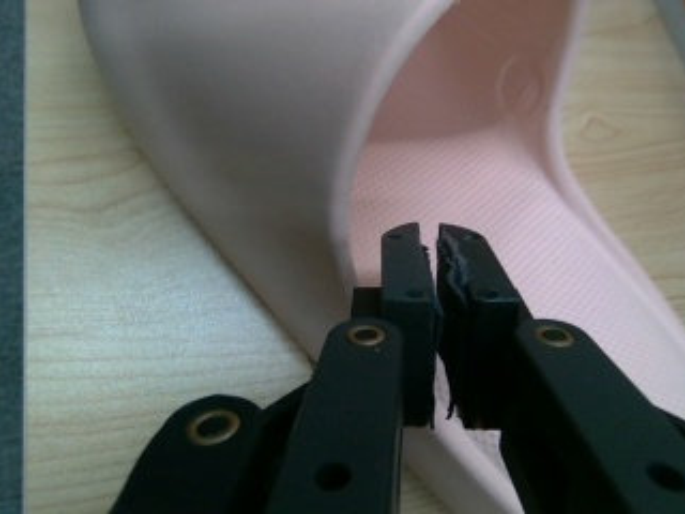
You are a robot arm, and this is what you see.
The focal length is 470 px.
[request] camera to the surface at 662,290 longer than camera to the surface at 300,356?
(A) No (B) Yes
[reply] B
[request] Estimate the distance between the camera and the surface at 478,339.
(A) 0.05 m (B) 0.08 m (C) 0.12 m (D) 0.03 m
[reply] B
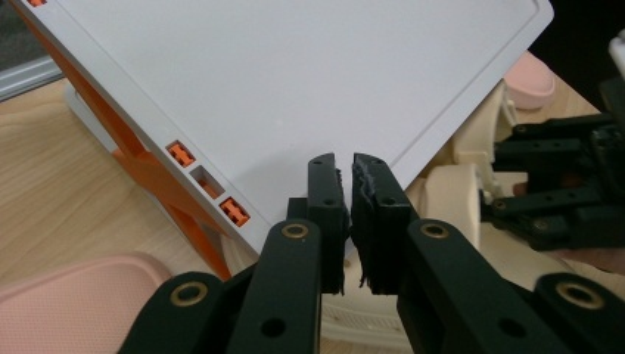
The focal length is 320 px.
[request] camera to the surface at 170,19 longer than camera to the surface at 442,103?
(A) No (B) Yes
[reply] A
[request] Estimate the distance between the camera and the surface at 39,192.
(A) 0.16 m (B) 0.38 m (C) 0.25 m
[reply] C
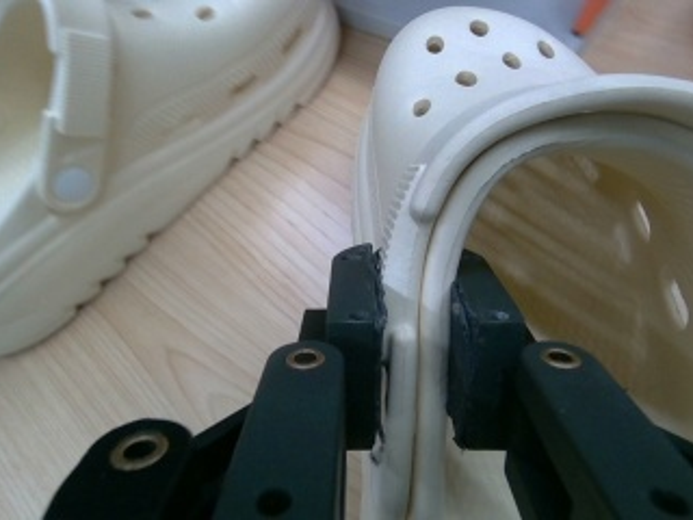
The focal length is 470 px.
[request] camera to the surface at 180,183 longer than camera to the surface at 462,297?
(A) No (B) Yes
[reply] B
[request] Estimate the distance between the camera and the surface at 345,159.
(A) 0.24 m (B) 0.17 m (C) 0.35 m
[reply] A
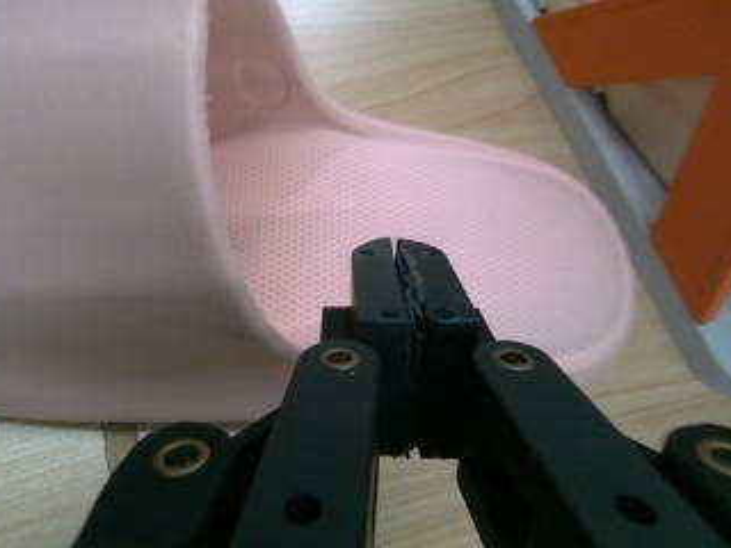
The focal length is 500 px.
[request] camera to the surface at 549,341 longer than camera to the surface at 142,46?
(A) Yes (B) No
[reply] A
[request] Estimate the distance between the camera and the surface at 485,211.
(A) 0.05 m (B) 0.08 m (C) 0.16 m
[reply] C
